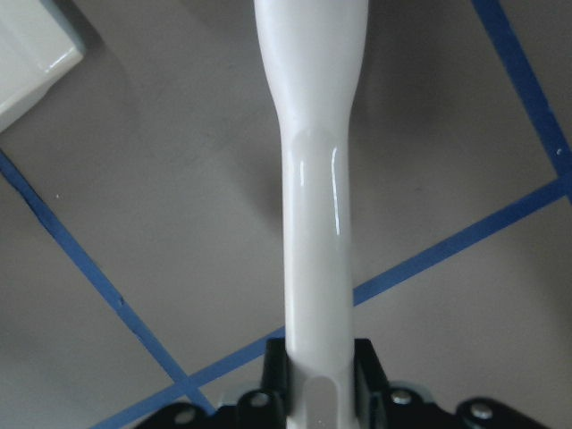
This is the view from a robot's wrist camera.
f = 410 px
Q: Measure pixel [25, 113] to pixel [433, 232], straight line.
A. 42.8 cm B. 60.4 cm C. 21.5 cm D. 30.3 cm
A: C
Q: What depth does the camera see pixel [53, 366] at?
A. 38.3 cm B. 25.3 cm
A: B
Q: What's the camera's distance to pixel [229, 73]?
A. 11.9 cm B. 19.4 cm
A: B
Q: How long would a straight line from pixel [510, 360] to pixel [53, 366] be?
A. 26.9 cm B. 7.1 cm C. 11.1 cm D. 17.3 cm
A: A
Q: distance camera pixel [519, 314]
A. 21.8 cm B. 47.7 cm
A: A
